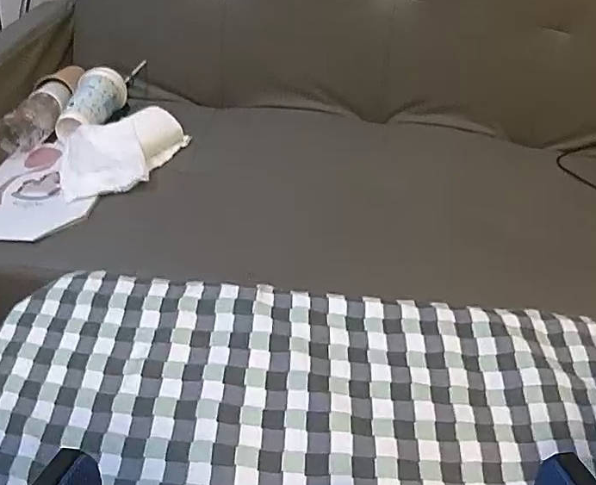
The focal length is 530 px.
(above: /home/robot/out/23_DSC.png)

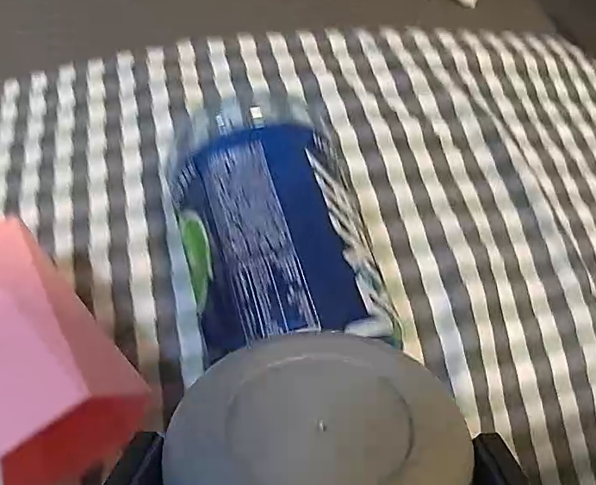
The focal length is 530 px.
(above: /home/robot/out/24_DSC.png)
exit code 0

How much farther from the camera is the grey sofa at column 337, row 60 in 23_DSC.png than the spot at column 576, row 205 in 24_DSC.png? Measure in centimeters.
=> 62.4 cm
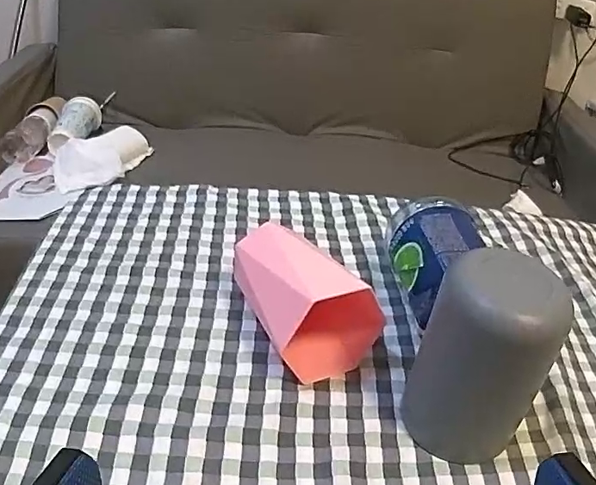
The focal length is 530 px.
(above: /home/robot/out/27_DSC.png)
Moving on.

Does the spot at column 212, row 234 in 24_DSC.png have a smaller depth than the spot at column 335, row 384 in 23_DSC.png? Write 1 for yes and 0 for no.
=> 1
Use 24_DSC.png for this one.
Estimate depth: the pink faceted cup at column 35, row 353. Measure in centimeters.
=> about 15.3 cm
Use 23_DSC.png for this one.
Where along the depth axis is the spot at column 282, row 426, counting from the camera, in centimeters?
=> about 21.2 cm
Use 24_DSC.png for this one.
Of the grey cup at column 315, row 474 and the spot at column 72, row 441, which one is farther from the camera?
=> the spot at column 72, row 441
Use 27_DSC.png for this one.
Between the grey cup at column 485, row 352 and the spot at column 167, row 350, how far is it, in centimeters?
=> about 18.9 cm
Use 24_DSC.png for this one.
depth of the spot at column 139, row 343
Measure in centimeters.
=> about 21.7 cm
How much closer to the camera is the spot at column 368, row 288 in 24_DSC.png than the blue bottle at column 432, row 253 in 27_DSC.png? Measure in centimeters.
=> 16.0 cm
